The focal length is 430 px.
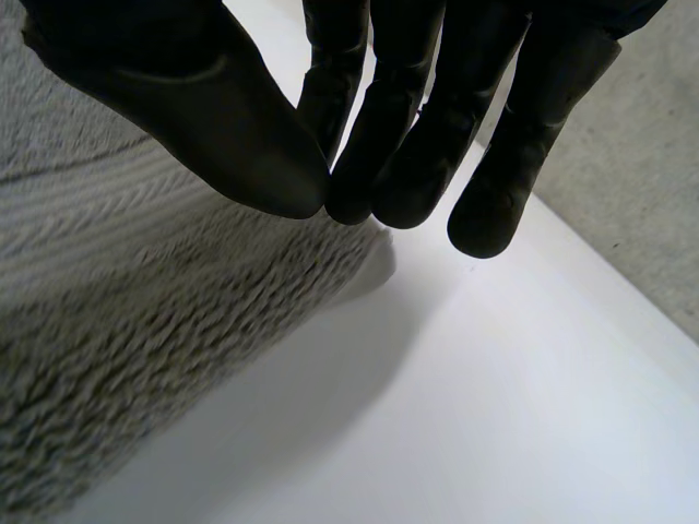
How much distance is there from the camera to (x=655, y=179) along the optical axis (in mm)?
427

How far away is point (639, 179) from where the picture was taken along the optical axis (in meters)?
0.434

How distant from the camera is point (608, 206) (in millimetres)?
455

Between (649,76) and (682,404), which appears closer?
(682,404)

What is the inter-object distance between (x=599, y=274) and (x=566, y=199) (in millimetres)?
107

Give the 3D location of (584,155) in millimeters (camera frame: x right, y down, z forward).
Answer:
(254, -109, 454)

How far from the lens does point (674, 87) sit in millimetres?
402

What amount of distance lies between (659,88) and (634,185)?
0.302 ft

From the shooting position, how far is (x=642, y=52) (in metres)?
0.408

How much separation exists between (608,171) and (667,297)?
0.146m

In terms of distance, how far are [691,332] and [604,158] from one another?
0.662 ft

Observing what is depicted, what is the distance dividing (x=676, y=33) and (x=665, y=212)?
166mm

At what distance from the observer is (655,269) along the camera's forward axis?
446 mm

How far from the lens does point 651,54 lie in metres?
0.405

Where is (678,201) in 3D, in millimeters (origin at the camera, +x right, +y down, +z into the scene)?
(330, -56, 422)

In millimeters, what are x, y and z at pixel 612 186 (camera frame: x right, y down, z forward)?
(280, -76, 448)

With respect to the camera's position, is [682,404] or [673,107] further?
[673,107]

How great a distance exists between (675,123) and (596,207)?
10.2cm

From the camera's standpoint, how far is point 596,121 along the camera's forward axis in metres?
0.441

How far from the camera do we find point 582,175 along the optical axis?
1.510 ft

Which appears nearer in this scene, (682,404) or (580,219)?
(682,404)
